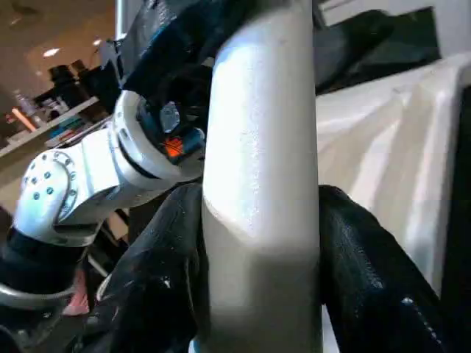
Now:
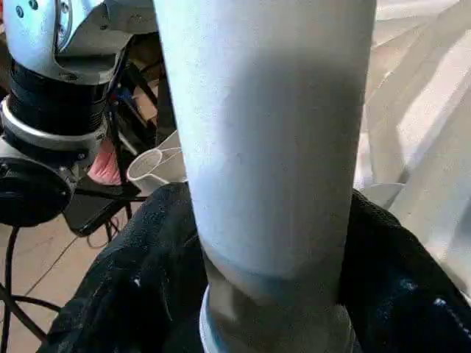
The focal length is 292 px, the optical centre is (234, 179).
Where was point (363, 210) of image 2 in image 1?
on the gripper
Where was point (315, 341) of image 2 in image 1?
out of view
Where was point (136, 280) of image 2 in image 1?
on the gripper
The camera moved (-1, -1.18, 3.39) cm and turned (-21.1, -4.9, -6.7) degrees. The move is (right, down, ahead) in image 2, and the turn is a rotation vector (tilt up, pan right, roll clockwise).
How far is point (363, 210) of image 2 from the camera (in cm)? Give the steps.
In image 1: it moves with the camera, so can't triangulate
Depth ≈ 8.2 cm
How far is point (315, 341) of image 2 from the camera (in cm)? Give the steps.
In image 1: out of view, so can't triangulate
Depth ≈ 8.2 cm
